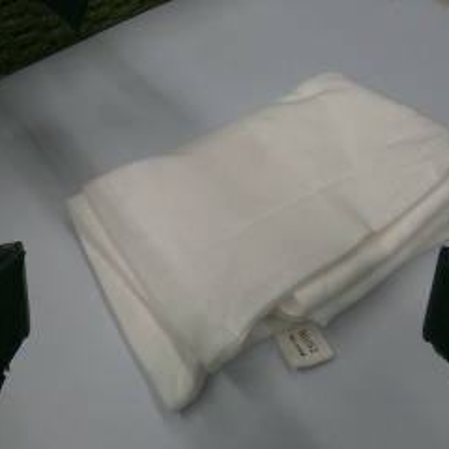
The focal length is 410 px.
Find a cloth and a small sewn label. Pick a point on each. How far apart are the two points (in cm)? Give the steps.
Cloth: pixel (275, 216), depth ~ 21.4 cm
Small sewn label: pixel (305, 345), depth ~ 19.5 cm
Offset in the image plane ~ 6.3 cm
Depth offset = 21.4 - 19.5 = 1.9 cm
Total distance = sqrt(offset in the image plane**2 + depth offset**2) = sqrt(6.3**2 + 1.9**2) = 6.6 cm
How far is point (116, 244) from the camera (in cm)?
22.5
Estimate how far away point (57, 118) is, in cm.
32.1
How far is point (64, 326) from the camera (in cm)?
21.9
